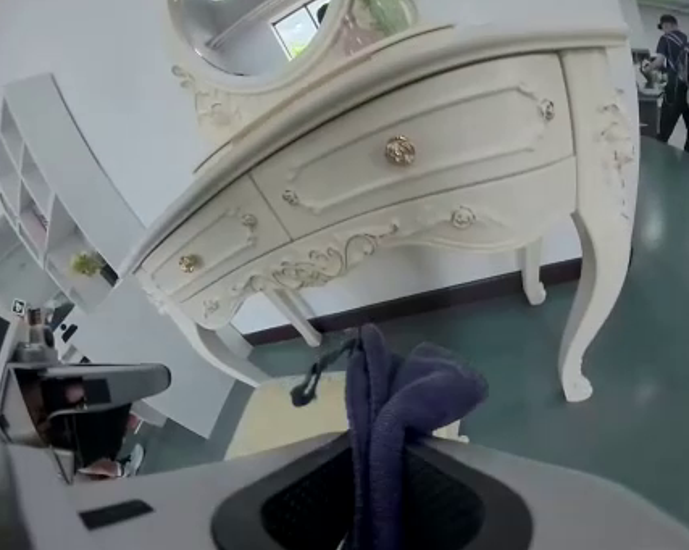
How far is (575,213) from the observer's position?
0.233 m

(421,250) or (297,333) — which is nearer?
(421,250)

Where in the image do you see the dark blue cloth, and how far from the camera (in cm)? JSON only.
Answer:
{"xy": [381, 439], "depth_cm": 7.9}

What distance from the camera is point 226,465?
0.201 ft

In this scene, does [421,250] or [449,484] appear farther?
[421,250]

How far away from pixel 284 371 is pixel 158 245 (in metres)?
0.851

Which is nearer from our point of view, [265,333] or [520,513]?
[520,513]

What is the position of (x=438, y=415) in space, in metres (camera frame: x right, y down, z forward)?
(0.036, 0.055, 0.081)

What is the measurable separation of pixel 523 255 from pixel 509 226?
0.495 meters

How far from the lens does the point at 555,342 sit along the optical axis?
572 millimetres

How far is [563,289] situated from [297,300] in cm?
109.5

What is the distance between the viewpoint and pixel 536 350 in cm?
59.1

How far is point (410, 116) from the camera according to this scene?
0.228 m

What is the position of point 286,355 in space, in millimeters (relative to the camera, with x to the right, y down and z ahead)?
(-303, 403, 1186)

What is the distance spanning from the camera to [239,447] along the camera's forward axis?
1.065 feet

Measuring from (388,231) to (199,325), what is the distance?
56.8cm

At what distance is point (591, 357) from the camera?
0.464 meters

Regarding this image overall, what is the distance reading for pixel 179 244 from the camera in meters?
0.417
